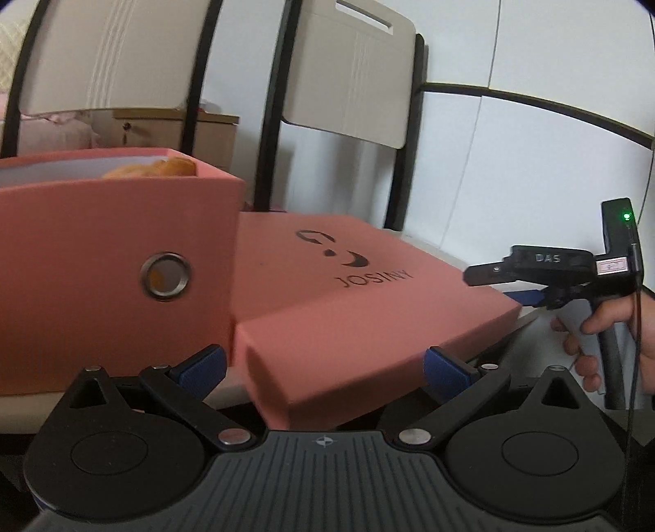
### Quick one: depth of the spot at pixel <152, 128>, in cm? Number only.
69.8

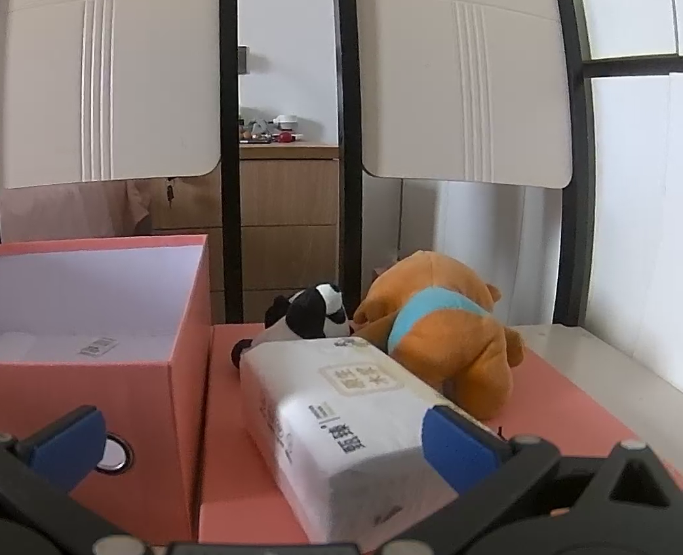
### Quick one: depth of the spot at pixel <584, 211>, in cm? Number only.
59.4

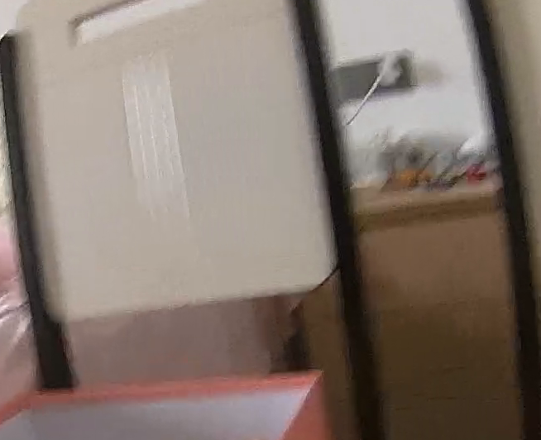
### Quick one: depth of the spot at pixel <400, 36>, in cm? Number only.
128.8

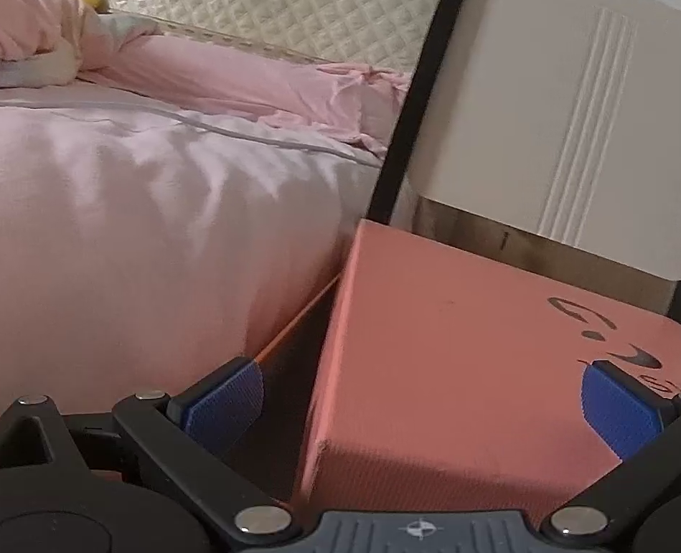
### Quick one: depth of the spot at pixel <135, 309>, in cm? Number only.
17.5

